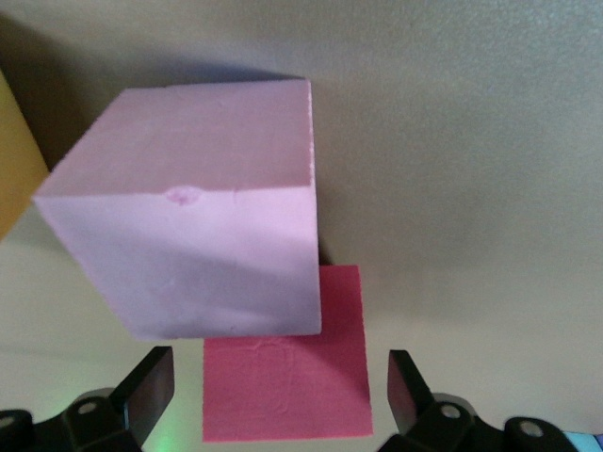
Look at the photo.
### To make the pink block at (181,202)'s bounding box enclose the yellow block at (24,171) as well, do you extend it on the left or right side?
Left.

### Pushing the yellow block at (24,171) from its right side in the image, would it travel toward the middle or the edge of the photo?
The edge.

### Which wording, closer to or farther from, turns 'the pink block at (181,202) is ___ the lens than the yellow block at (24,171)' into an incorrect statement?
Farther from.

